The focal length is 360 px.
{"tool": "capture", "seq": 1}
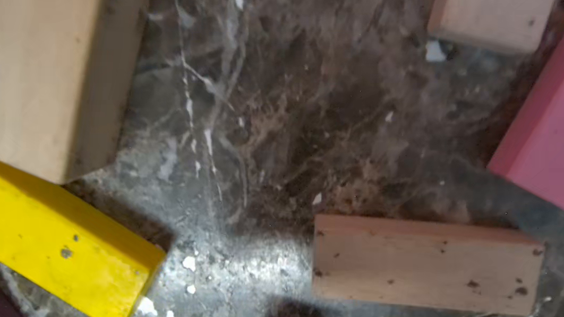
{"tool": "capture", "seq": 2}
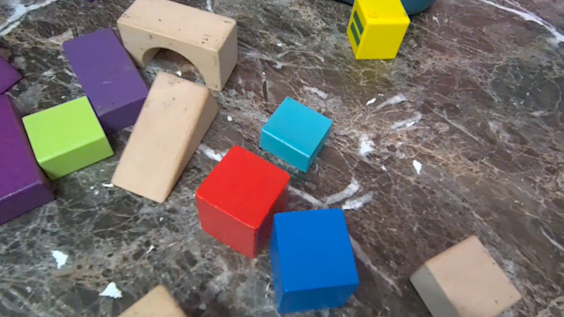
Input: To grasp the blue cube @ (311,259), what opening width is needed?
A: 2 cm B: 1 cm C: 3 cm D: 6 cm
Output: C
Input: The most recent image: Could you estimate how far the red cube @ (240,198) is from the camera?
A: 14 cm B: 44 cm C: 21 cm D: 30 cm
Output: A
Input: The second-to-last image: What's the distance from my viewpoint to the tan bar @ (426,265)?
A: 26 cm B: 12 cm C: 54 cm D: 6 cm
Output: B
